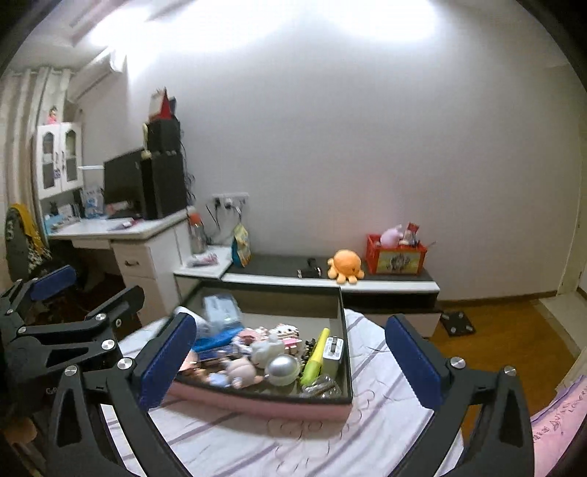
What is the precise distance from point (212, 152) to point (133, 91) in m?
0.994

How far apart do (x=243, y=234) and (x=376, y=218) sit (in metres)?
0.792

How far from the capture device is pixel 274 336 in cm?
29.1

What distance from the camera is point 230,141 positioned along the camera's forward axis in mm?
1208

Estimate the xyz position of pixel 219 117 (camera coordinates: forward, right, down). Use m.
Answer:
(1.154, -0.421, -0.812)

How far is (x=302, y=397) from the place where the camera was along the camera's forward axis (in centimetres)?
19.9

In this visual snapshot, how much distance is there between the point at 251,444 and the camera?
18.4cm

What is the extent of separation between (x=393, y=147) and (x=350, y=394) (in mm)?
1281

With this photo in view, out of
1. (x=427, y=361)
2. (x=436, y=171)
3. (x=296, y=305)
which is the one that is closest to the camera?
(x=427, y=361)

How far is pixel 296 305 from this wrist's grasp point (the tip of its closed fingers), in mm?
289

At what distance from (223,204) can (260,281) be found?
560 millimetres

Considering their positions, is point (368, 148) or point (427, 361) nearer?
point (427, 361)

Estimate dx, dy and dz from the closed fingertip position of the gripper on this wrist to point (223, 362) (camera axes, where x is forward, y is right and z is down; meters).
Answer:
(0.131, -0.085, 0.107)

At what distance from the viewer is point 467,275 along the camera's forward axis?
1.297 m

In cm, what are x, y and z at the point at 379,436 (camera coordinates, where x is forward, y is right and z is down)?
(18.1, 10.6, 21.5)

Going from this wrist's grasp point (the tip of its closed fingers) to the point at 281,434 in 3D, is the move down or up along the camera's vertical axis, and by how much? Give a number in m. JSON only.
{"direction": "down", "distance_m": 0.175}

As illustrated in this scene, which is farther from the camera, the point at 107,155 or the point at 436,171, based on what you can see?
the point at 107,155

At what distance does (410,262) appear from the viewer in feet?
3.671

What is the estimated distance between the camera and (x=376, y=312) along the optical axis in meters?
1.042

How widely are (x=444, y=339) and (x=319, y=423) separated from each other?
4.491 feet

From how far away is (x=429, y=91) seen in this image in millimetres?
905

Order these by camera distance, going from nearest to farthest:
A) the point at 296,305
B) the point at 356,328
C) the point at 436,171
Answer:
the point at 356,328
the point at 296,305
the point at 436,171

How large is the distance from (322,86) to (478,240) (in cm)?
144.9

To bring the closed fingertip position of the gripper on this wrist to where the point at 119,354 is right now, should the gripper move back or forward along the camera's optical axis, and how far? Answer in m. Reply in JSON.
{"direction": "back", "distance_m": 0.055}

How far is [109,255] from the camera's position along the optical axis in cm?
176.7

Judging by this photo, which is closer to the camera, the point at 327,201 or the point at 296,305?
the point at 296,305

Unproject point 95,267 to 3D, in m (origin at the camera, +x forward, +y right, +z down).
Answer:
(1.730, -2.035, 0.169)
